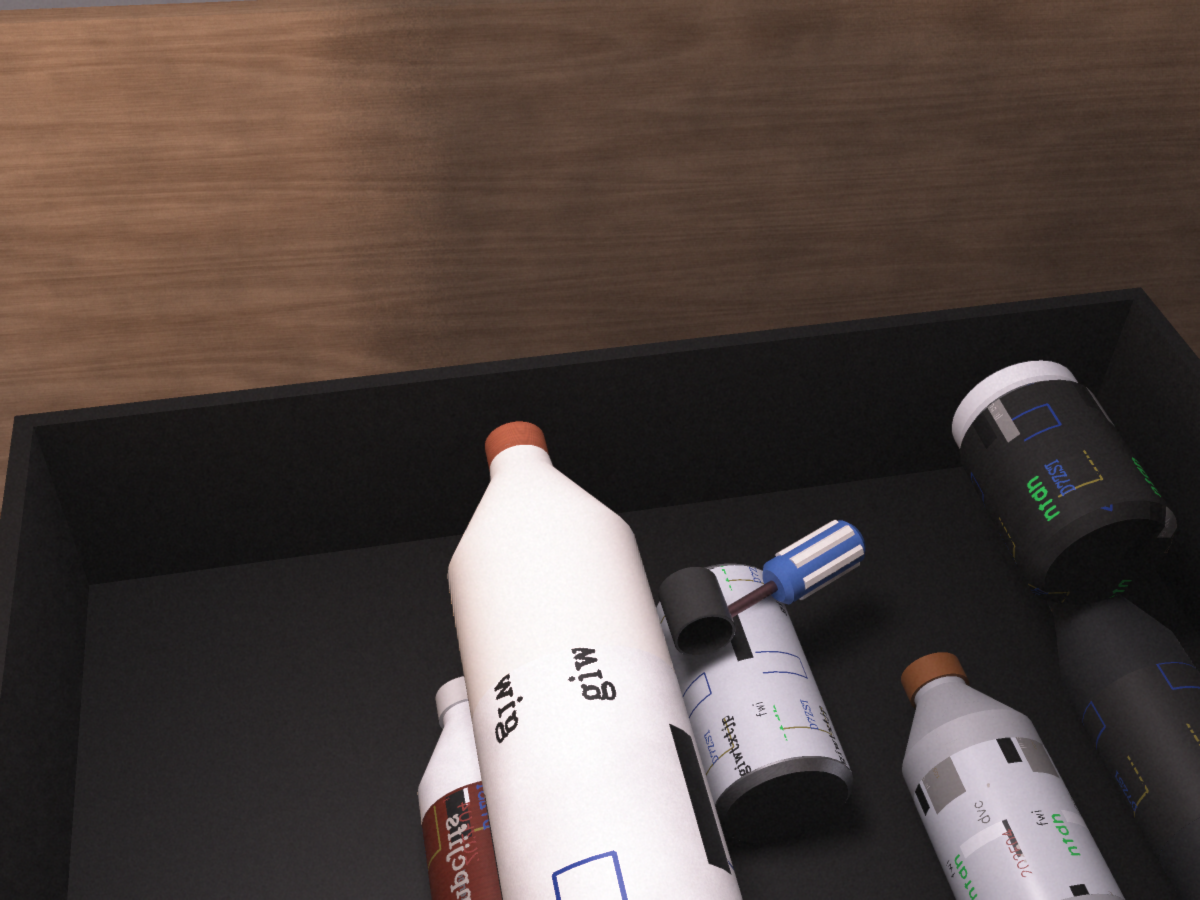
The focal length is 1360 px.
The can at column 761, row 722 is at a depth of 60.6 centimeters.
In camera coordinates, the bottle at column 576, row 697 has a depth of 52.3 centimeters.
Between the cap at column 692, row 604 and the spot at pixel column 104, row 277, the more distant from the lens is the spot at pixel column 104, row 277.
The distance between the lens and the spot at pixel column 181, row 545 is 72.9 centimeters.
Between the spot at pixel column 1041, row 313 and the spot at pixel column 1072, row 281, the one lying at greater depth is the spot at pixel column 1072, row 281.
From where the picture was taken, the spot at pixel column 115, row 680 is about 69.1 centimeters away.
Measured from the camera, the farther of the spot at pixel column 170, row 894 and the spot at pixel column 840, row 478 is the spot at pixel column 840, row 478.
